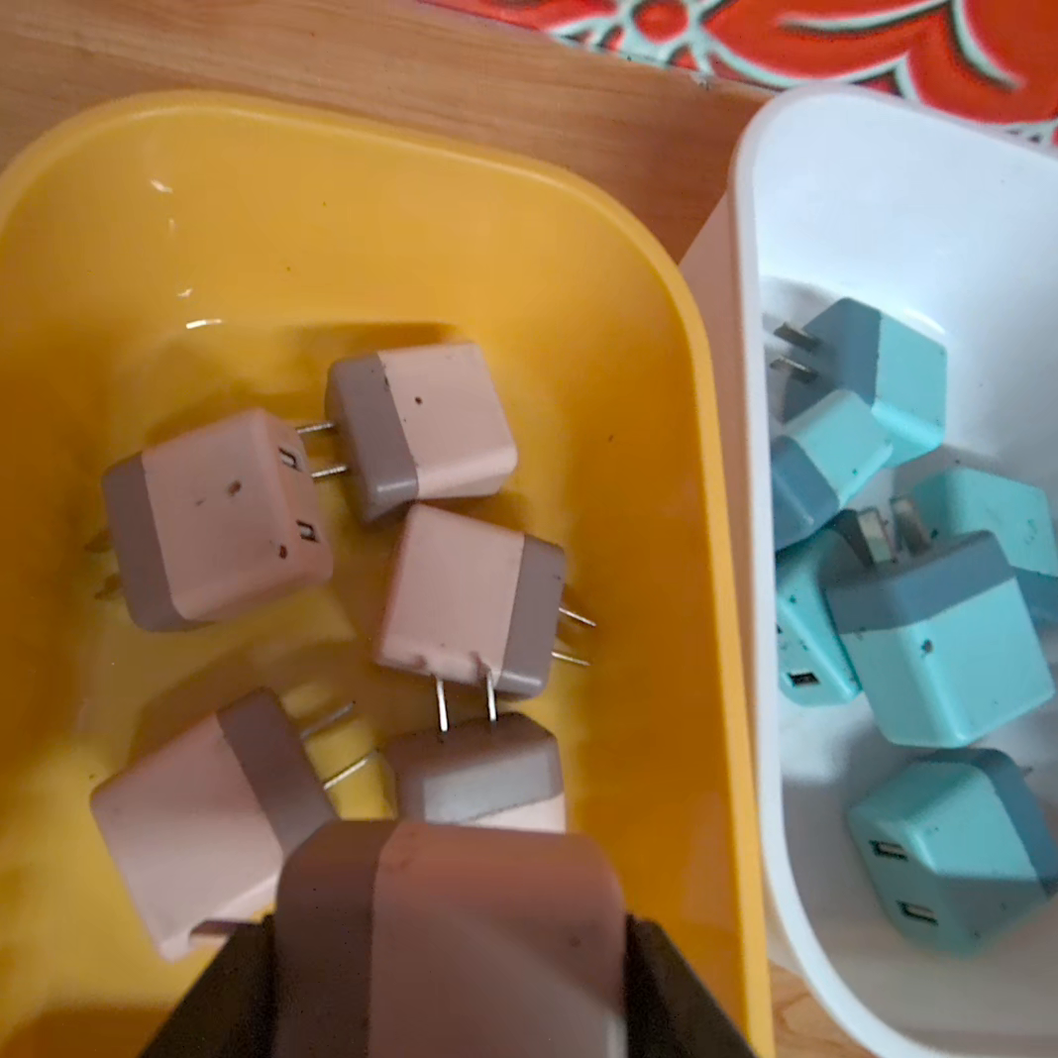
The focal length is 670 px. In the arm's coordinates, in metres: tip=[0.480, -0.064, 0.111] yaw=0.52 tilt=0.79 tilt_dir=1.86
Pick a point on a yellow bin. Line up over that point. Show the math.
Yellow bin: at (116, 258)
Spot straight below the gripper: (438, 951)
Gap right in the image ≈ -0.070 m
Gap up in the image ≈ 0.141 m
Image right, in the arm's axes = (cos(yaw), sin(yaw)) = (cos(0.52), sin(0.52)) = (0.868, 0.497)
Image up, in the arm's axes = (-sin(yaw), cos(yaw)) = (-0.497, 0.868)
Move = gap right × image right + gap up × image up = -0.070 × (0.868, 0.497) + 0.141 × (-0.497, 0.868) = (-0.131, 0.088) m
New position = tip + move = (0.480, -0.064) + (-0.131, 0.088) = (0.349, 0.024) m
Distance to move = √((-0.131)² + 0.088²) = 0.158 m
Lined up already (within 0.02 m)? 0.158 ≥ 0.02, so no
